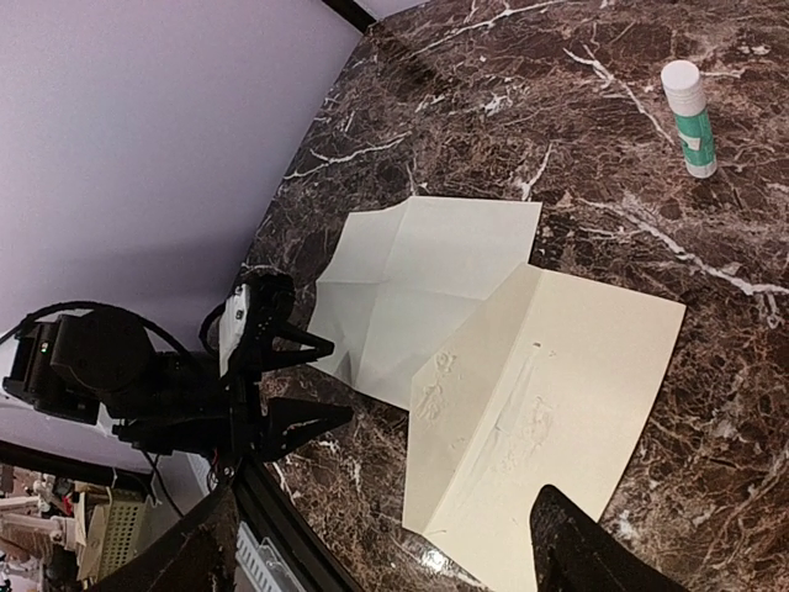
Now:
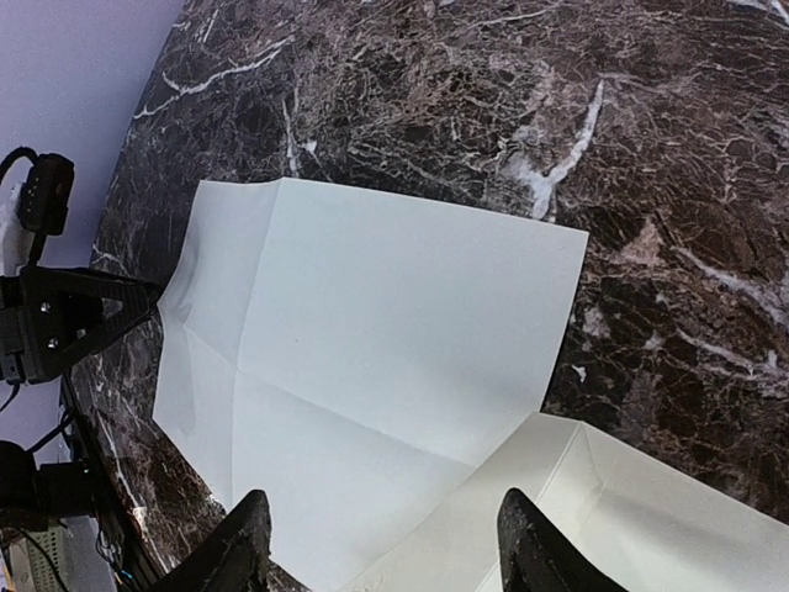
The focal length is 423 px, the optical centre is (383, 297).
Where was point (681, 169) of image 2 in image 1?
[580, 170]
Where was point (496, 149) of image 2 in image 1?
[508, 176]
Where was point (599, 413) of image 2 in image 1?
[552, 265]
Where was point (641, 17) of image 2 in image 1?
[570, 113]
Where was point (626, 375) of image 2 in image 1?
[560, 248]
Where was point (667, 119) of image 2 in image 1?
[575, 153]
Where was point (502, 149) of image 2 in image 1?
[511, 176]
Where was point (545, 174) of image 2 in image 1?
[527, 182]
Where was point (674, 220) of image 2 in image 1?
[576, 189]
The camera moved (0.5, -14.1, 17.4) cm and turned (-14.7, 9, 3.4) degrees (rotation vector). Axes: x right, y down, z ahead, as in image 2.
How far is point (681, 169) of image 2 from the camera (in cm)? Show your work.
In image 1: (580, 170)
Lens distortion: too large to triangulate
Depth by eye ~ 10.7 cm
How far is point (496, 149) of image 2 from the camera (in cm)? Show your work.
In image 1: (508, 176)
Lens distortion: too large to triangulate
Depth by eye ~ 14.6 cm
